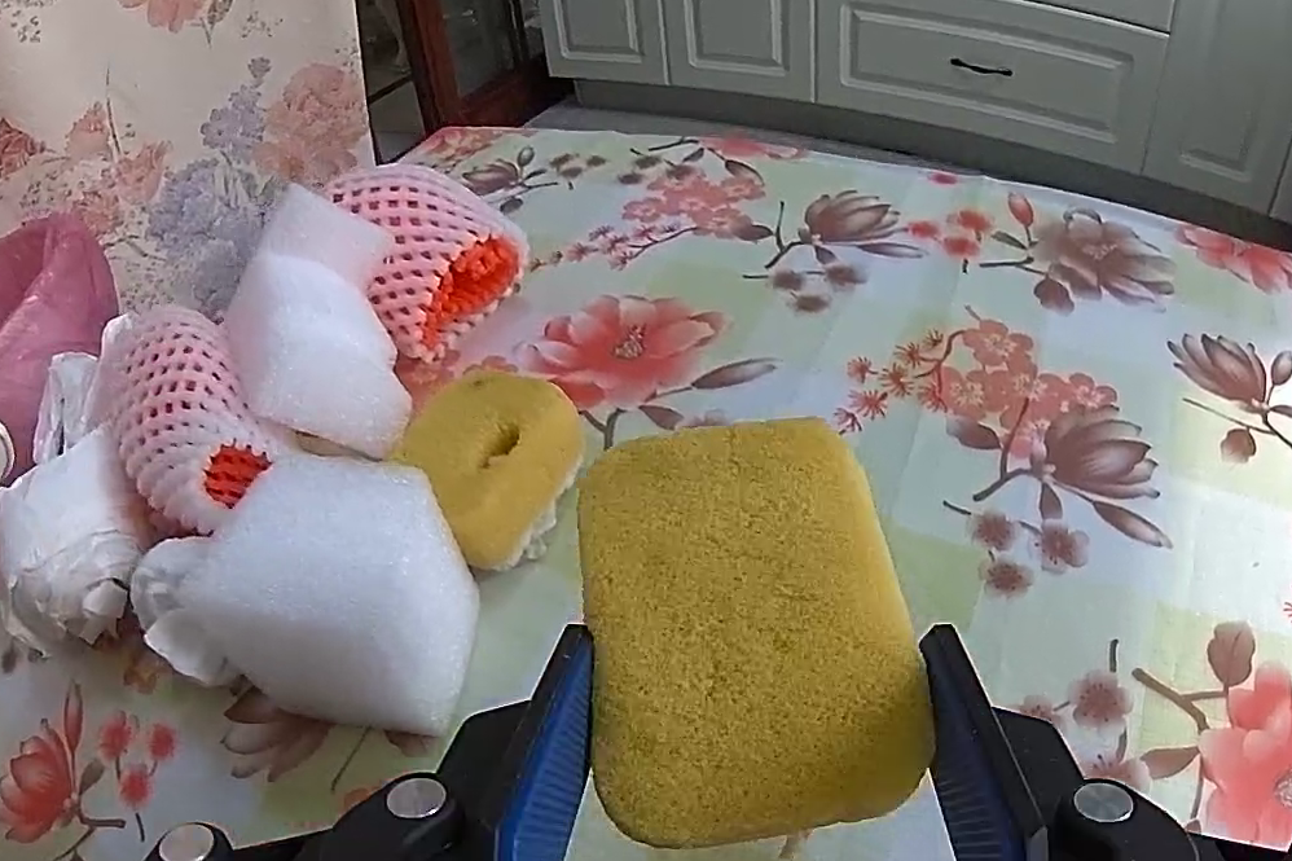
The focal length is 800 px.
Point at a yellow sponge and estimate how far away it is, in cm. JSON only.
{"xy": [763, 698], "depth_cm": 10.6}
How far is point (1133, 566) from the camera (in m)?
0.24
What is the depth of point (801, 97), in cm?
167.9
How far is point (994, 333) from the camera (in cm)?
31.7
